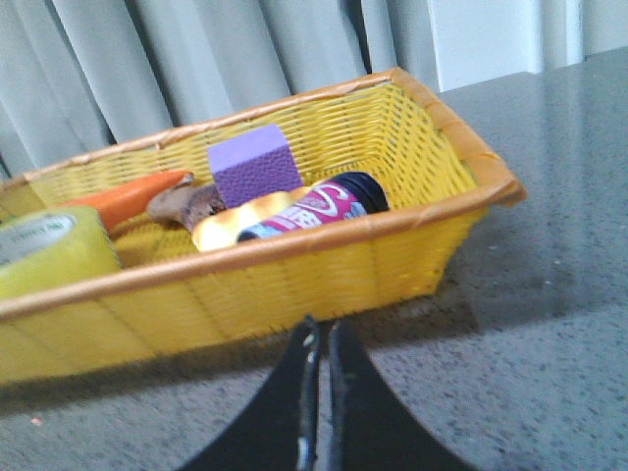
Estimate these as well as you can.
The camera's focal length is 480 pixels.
> Were the tape located at (49, 250) swapped with the printed canister located at (295, 215), would the tape located at (49, 250) move toward the right side of the frame?
yes
> Suppose an object were set at the exact midpoint of the printed canister located at (295, 215) and the tape located at (49, 250). Would it show up left of the printed canister located at (295, 215) in the image?
yes
